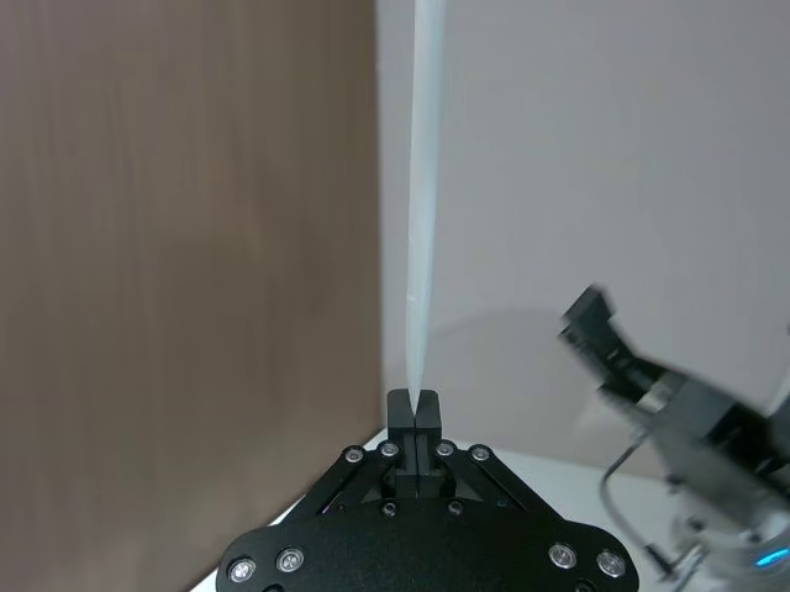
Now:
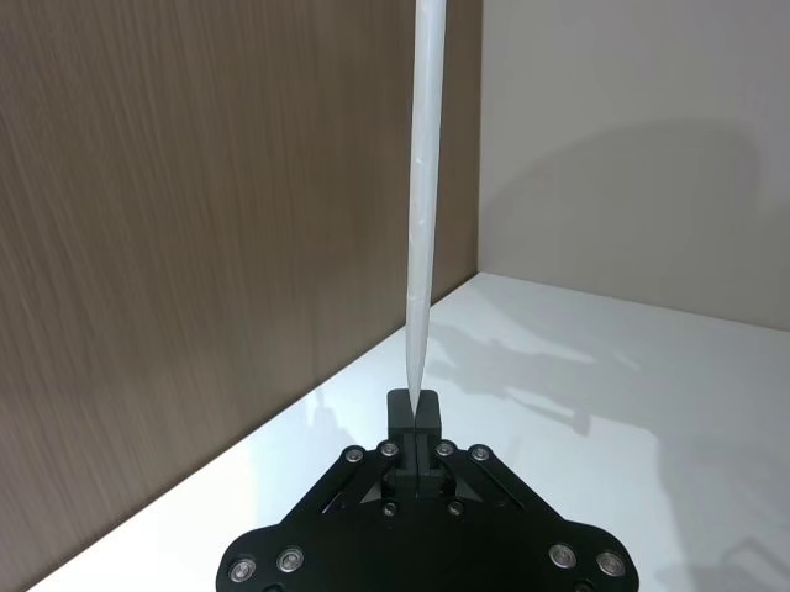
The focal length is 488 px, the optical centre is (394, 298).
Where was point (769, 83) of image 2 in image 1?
[584, 288]
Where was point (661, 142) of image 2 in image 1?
[519, 325]
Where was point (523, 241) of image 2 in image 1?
hidden
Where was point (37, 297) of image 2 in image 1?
out of view
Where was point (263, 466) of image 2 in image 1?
out of view
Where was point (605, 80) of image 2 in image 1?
[474, 277]
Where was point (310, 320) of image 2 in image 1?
[230, 490]
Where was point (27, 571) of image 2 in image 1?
out of view
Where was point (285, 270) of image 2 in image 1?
[210, 448]
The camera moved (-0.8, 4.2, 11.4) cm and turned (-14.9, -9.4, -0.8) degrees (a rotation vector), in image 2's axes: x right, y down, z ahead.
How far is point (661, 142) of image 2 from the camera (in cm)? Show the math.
Same point in image 1: (519, 325)
Lens distortion: small
Without the rotation = (519, 325) rotated by (14.9, 9.4, 0.8) degrees = (613, 197)
Disparity in y = 197 - 142 = 55 px
Pixels from centre = 197 - 298 = -101 px
Depth = (focal length · move down - pixels from centre · move ahead) / disparity = (488 · 4.2 - (-101) · 11.4) / 55 = (2049.6 - (-1151.4)) / 55 = 3201 / 55 = 58.2 cm
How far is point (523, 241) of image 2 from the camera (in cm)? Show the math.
Same point in image 1: hidden, so can't triangulate
Depth by eye ≈ 72.1 cm
